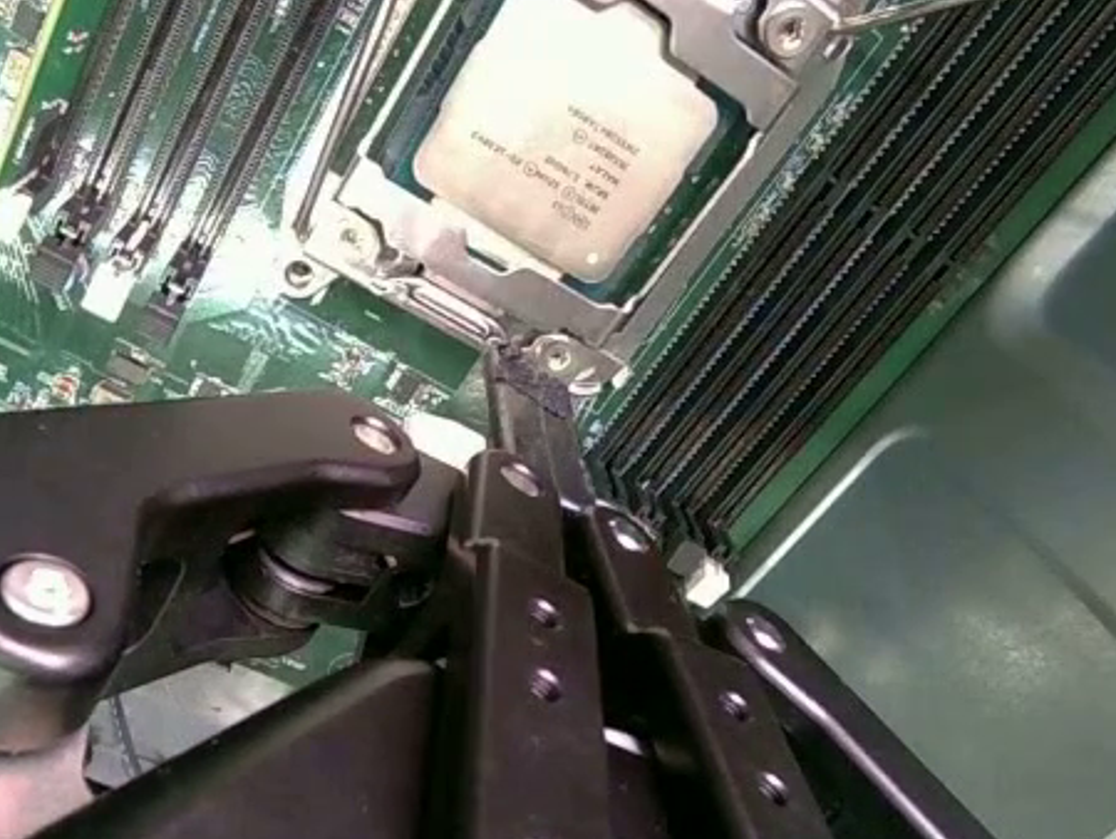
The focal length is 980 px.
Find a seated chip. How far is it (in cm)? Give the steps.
Pixel: (569, 130)
Opposite edges: (501, 235), (643, 14)
Size in the image = √((643 − 501)² + (235 − 14)²) = 263 px
Actual size ≈ 4.3 cm
Distance = focal length × actual size ÷ size in the image = 980 × 4.3 ÷ 263 = 16.0 cm
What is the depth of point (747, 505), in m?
0.219
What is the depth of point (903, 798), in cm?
10.3
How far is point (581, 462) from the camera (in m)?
0.144
